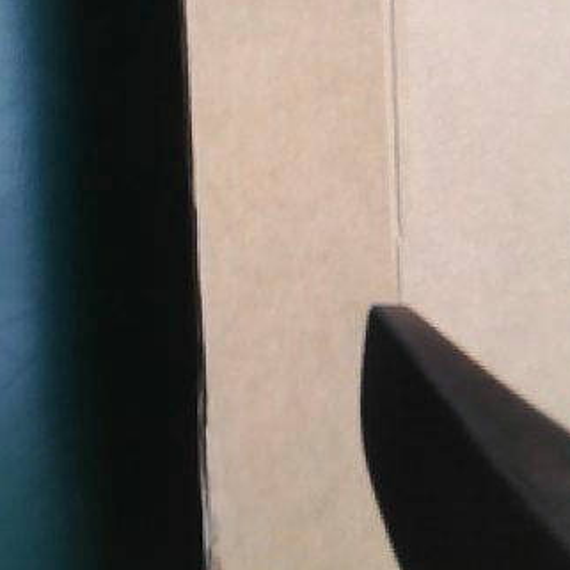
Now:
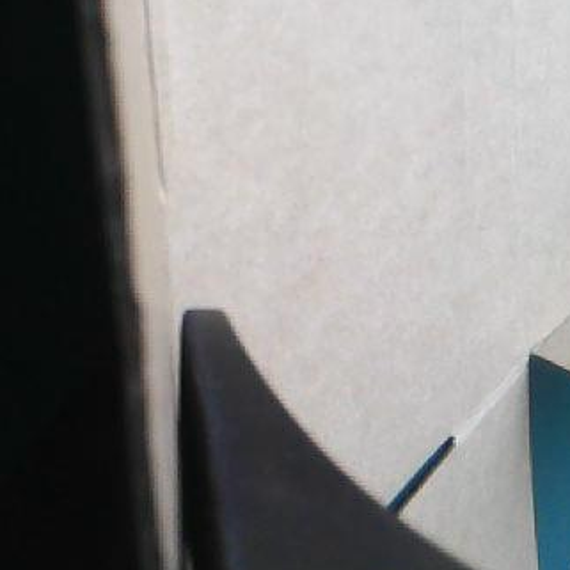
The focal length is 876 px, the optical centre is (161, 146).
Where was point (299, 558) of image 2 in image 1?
on the gripper
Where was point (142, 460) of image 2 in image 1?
on the gripper
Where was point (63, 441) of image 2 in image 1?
on the gripper
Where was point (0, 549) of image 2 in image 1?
on the gripper
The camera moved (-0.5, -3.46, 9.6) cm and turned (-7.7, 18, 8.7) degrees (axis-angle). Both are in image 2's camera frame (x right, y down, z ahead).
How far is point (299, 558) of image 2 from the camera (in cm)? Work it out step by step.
Match in image 1: it moves with the camera, so can't triangulate
Depth ≈ 6.4 cm
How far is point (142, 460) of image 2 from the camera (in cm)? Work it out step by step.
Match in image 1: it moves with the camera, so can't triangulate
Depth ≈ 8.1 cm
